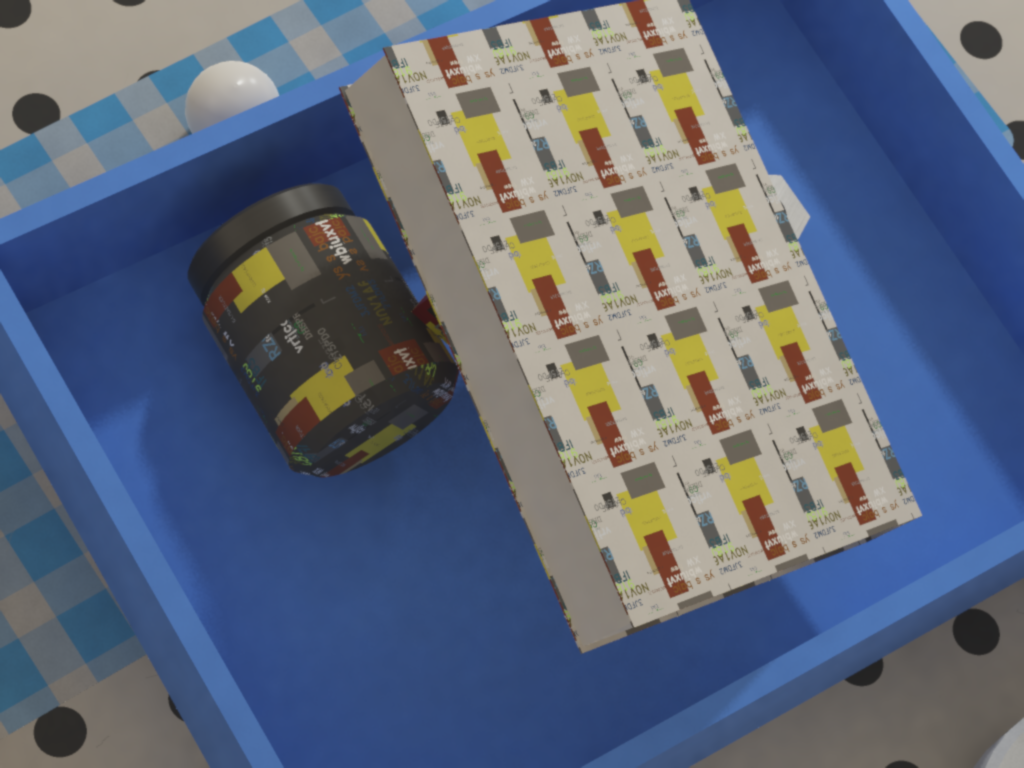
The book seen at (627, 309) is at a depth of 99.3 cm.
Straight-line distance, the book seen at (627, 309) to the jar seen at (320, 330): 11.9 cm.
Seen from the camera, the spot at pixel (507, 746) lies at a depth of 104.5 cm.
The camera sees the spot at pixel (900, 127) at a depth of 115.8 cm.
